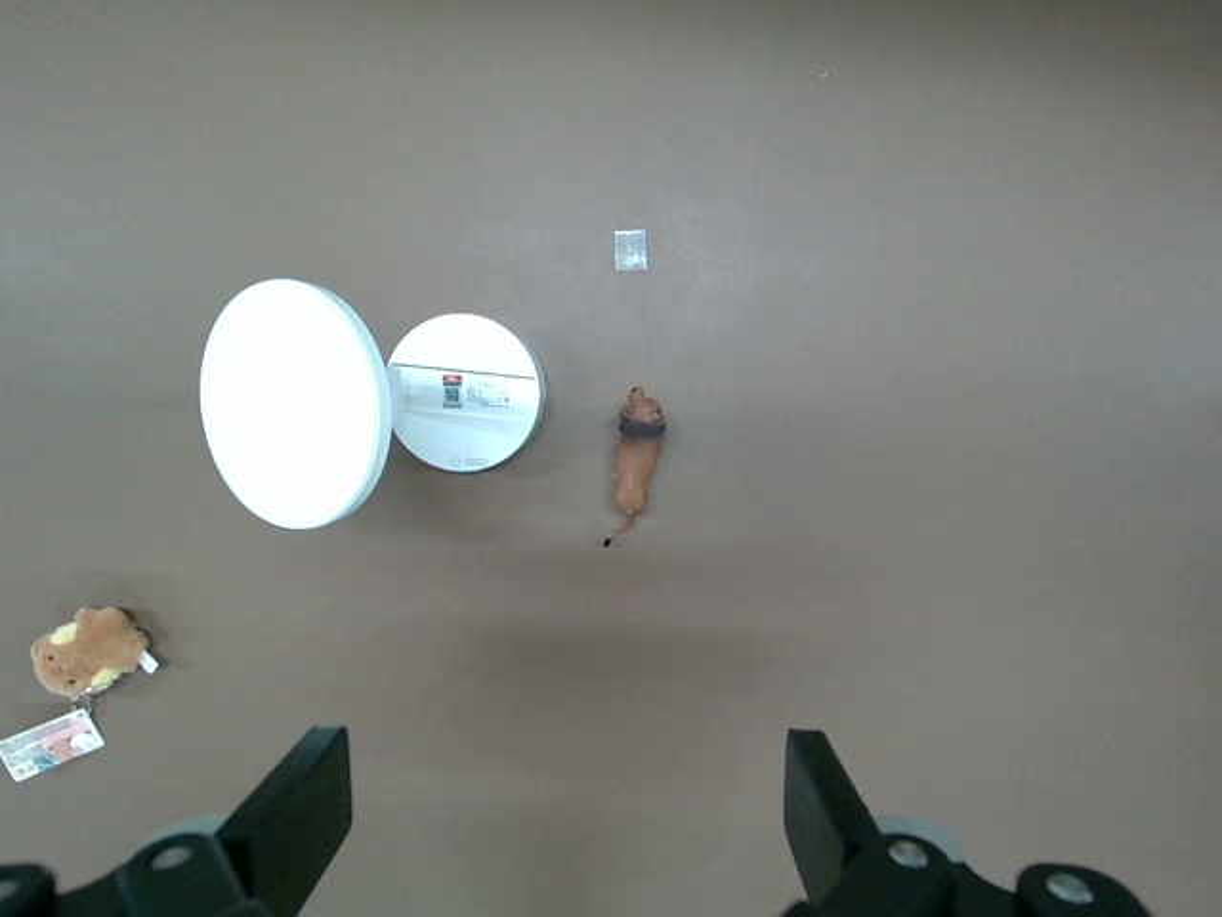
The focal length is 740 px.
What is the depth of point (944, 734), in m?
0.606
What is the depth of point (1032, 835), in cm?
61.4
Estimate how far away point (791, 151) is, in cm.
55.7
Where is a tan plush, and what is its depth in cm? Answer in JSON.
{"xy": [83, 658], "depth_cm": 58.1}
